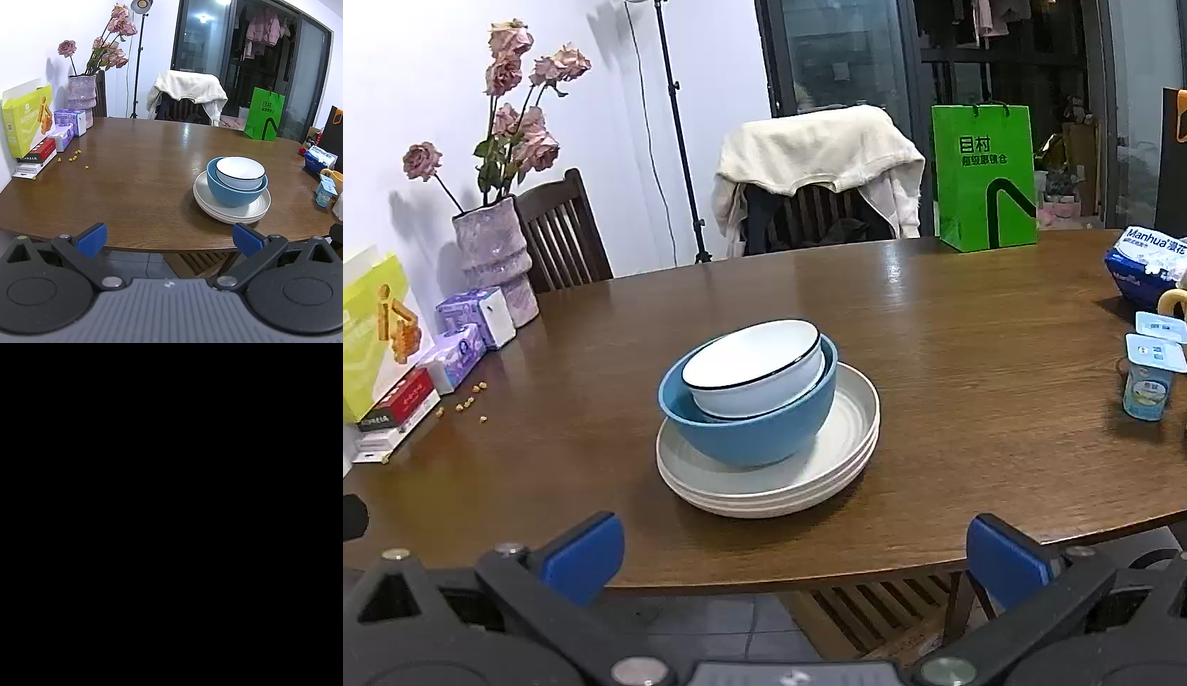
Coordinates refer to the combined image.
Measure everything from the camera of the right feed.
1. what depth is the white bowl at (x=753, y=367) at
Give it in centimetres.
It's 40.2 cm away.
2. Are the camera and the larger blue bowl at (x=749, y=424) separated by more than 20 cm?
Yep.
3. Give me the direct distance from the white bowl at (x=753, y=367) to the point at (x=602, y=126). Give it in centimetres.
Best guess: 168.5 cm.
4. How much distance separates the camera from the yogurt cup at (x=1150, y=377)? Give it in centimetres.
Estimated at 39.1 cm.
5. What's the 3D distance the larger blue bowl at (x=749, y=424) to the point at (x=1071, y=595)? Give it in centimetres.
Around 31.0 cm, point to point.
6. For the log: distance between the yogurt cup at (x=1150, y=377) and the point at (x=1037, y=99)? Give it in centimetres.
Approximately 420.2 cm.
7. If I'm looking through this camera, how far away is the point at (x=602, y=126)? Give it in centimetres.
Estimated at 175.2 cm.
